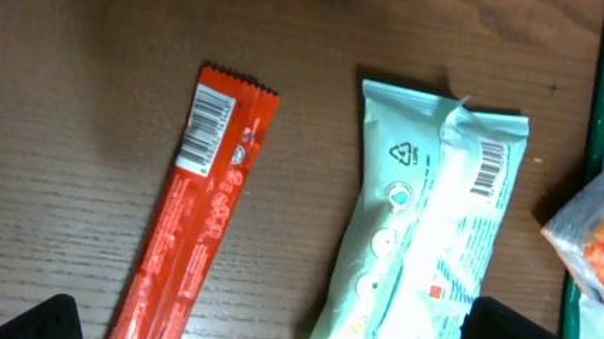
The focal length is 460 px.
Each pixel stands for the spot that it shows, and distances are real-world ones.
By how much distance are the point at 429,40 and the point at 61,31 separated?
15.1 cm

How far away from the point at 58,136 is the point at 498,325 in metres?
0.158

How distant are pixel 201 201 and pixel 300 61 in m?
0.070

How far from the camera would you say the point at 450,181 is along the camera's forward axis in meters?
0.193

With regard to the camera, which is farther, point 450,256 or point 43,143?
point 450,256

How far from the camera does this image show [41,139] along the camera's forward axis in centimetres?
16.7

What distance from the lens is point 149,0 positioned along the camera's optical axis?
169 mm

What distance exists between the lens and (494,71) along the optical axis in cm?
21.7

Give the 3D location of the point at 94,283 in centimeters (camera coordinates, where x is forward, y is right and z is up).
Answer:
(18.3, -8.5, -4.7)

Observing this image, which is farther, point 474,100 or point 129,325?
point 474,100

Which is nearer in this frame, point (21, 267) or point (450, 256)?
point (21, 267)

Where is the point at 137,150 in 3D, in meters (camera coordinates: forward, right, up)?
(0.178, -0.065, 0.008)

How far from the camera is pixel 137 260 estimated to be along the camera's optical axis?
0.186 meters

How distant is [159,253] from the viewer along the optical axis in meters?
0.180

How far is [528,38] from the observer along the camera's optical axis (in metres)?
0.219

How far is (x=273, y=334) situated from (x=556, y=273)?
153 millimetres

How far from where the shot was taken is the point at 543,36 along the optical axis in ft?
0.724

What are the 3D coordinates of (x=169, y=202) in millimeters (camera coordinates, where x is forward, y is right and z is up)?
(178, -52, -13)

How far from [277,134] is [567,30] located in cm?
14.8

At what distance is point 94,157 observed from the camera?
0.569 feet

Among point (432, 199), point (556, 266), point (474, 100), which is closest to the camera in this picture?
point (432, 199)

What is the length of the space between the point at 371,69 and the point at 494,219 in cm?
8.5

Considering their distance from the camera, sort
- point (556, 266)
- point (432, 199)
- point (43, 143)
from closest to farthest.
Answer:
point (43, 143), point (432, 199), point (556, 266)
